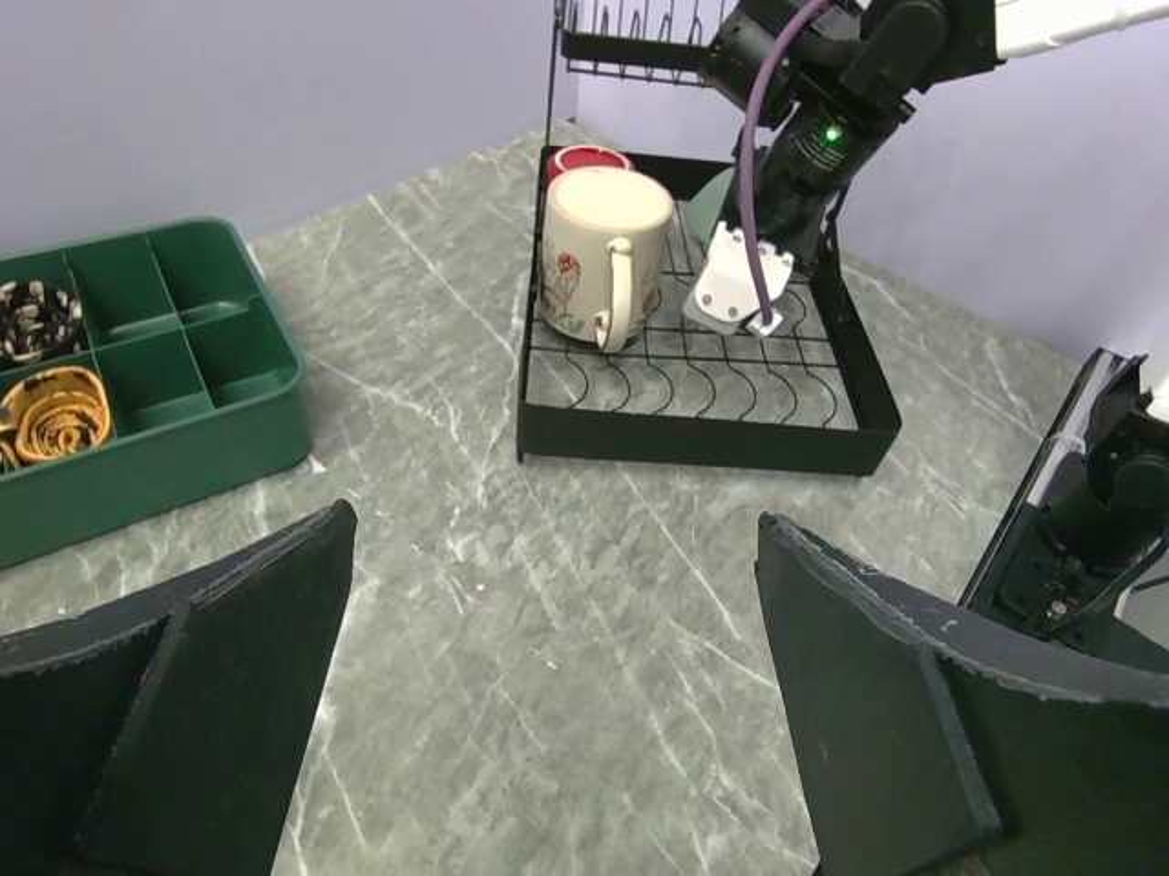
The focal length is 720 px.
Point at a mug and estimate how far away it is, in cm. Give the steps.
Position in the image: (607, 214)
Endpoints: (583, 340), (617, 170)
Apparent size = √((617 − 583)² + (340 − 170)²) = 173 px
Actual size ≈ 14.2 cm
Distance = focal length × actual size / apparent size = 720 × 14.2 / 173 = 59.1 cm
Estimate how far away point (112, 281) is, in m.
0.58
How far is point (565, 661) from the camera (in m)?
0.45
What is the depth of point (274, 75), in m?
0.65
